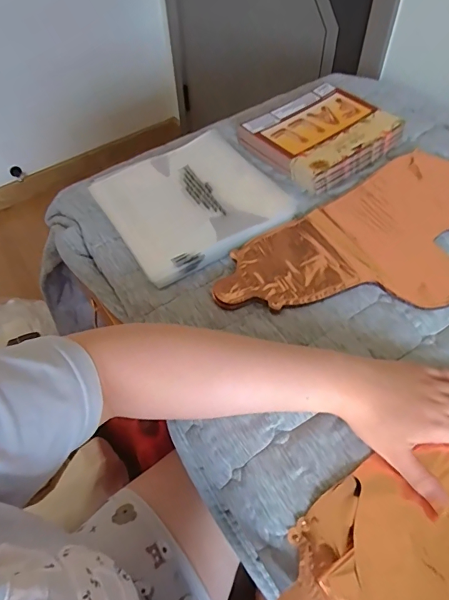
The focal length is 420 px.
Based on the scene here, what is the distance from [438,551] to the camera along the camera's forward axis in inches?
12.99

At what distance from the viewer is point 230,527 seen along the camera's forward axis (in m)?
0.489

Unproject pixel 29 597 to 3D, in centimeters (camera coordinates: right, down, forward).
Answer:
(-10.8, 16.4, 23.0)

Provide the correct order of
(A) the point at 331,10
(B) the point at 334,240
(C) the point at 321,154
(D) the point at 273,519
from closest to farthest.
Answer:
(D) the point at 273,519 → (B) the point at 334,240 → (C) the point at 321,154 → (A) the point at 331,10

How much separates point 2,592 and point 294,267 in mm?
396

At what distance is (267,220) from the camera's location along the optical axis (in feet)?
1.764

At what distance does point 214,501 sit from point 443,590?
0.816 feet

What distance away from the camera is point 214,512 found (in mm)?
488

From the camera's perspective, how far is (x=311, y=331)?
458 mm

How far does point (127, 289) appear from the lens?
49.9 cm

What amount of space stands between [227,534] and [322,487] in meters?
0.185

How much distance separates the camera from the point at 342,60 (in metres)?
1.050

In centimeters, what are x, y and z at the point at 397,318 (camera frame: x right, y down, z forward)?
(19.2, 2.1, 46.4)

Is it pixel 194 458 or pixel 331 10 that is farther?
pixel 331 10

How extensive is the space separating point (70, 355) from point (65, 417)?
5.3 cm

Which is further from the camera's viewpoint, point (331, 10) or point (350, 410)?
point (331, 10)

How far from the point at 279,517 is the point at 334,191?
433 mm

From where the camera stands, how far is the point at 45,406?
1.046ft

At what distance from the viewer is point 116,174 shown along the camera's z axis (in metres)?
0.588

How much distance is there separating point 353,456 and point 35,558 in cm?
26.4

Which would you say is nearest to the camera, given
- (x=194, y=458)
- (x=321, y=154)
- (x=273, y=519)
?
(x=273, y=519)

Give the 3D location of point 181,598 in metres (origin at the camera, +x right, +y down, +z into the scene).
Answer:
(-0.052, 0.357, 0.500)

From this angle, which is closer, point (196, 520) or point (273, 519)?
point (273, 519)
